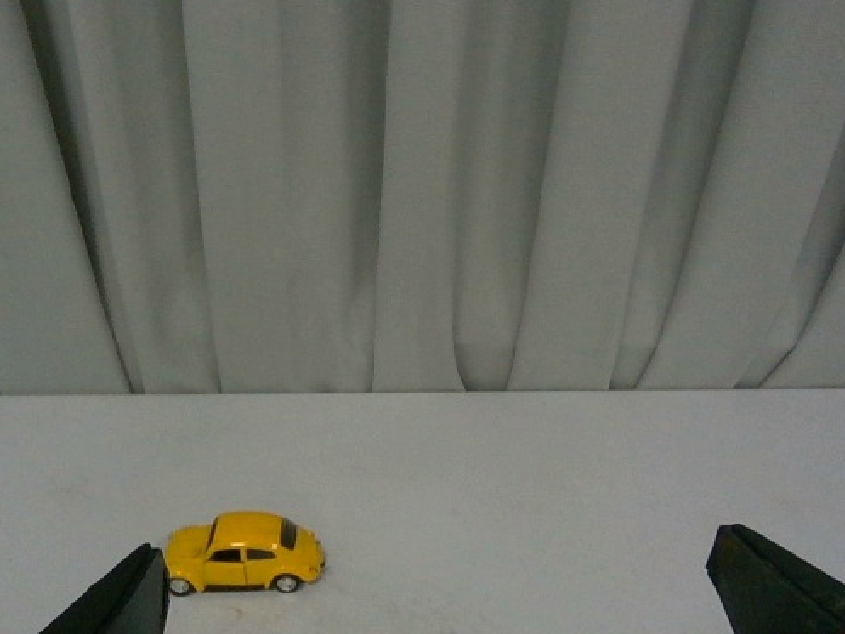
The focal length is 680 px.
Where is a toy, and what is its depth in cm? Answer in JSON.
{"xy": [250, 549], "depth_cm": 41.4}
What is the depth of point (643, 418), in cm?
60.8
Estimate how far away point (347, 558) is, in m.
0.471
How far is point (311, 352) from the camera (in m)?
0.624
